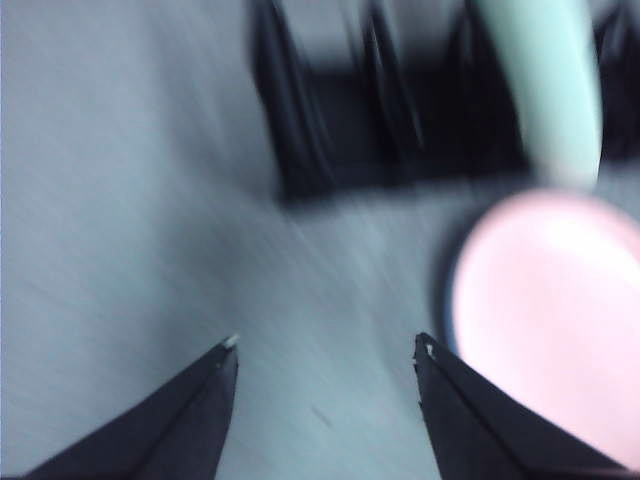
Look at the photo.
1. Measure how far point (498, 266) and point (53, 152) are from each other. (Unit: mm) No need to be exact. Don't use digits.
Three hundred twenty-two millimetres.
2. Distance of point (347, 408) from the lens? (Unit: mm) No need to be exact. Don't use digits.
Two hundred eighty-six millimetres.
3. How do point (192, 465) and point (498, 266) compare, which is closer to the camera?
Point (192, 465).
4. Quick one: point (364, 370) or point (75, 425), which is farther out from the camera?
Point (364, 370).
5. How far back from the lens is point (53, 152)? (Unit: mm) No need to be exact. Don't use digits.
Three hundred seven millimetres.
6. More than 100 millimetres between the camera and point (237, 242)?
Yes.
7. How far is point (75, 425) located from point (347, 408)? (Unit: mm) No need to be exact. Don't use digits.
One hundred fifty-six millimetres.
